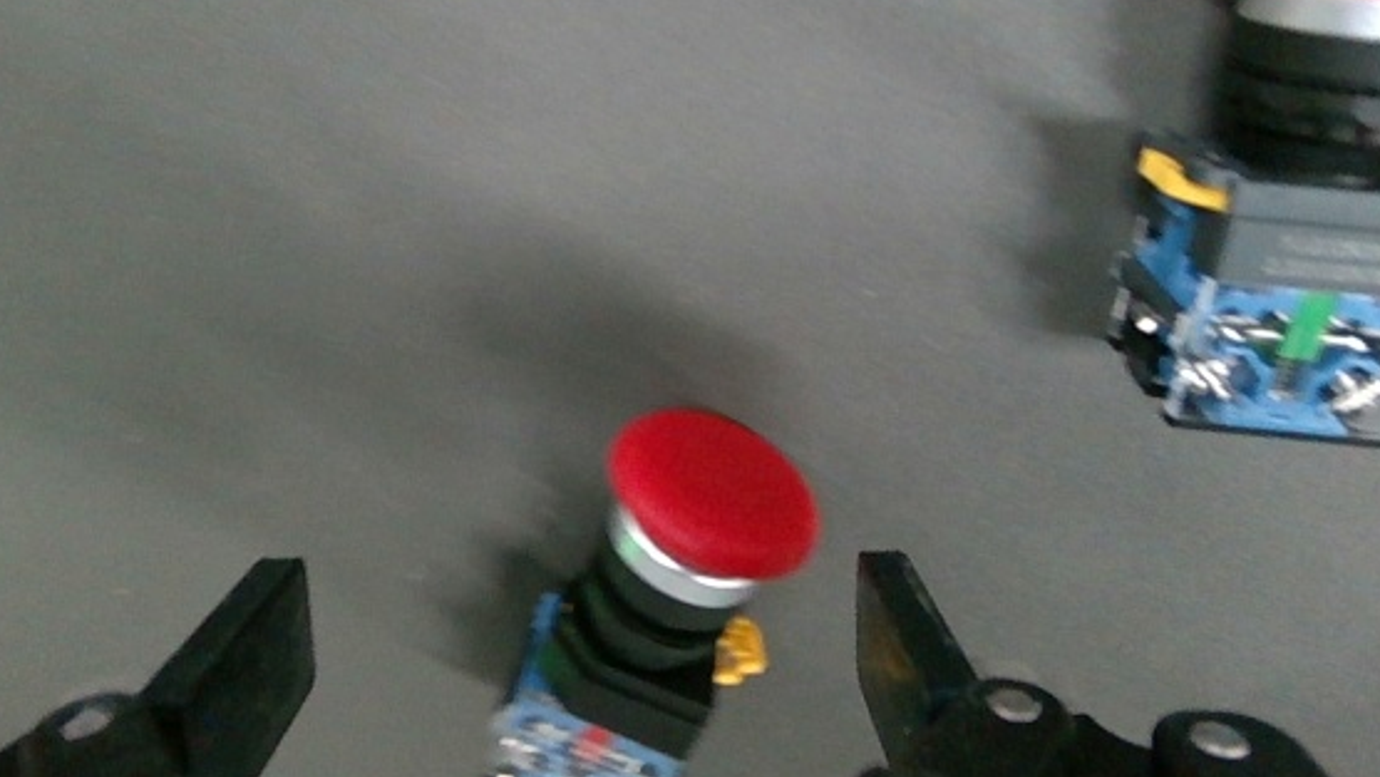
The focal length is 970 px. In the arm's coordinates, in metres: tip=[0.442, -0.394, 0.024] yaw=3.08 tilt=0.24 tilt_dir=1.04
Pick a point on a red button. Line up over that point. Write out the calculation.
Red button: at (666, 619)
Spot straight below the gripper: (597, 583)
Error right in the picture ≈ 0.012 m
Error up in the picture ≈ -0.005 m
Picture right, in the arm's axes = (cos(yaw), sin(yaw)) = (cos(3.08), sin(3.08)) = (-0.998, 0.062)
Picture up, in the arm's axes = (-sin(yaw), cos(yaw)) = (-0.062, -0.998)
Move = error right × picture right + error up × picture up = 0.012 × (-0.998, 0.062) + (-0.005) × (-0.062, -0.998) = (-0.012, 0.006) m
New position = tip + move = (0.442, -0.394) + (-0.012, 0.006) = (0.430, -0.388) m
Length of the move = √((-0.012)² + 0.006²) = 0.013 m
Already lined up (within 0.02 m)? 0.013 < 0.02, so yes
